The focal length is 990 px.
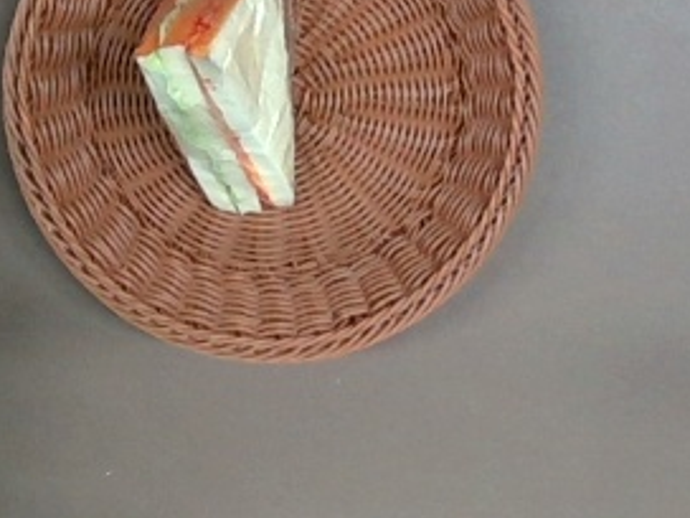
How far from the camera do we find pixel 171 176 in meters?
0.571

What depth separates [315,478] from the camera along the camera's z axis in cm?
63.3

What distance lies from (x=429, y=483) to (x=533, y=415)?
0.078 m

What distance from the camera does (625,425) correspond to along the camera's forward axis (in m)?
0.633

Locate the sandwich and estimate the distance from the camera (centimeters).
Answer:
(221, 82), 45.2 centimeters

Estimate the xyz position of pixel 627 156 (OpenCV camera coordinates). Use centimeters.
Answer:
(17.0, -6.3, 59.4)

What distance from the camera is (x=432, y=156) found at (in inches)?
22.65

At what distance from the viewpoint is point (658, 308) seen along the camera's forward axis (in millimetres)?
617

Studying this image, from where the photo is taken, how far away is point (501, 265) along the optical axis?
0.606 metres

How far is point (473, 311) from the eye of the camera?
2.008 ft

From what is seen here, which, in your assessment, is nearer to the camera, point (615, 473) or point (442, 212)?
point (442, 212)

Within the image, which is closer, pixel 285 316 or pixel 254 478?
pixel 285 316

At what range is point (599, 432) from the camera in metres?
0.634

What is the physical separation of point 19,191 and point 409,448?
0.287 metres

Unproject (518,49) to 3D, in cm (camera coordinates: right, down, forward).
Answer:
(9.4, -11.3, 52.7)

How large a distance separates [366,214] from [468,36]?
11.8 cm

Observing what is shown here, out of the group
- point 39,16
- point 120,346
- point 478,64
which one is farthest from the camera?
point 120,346

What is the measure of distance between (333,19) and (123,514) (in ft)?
1.100
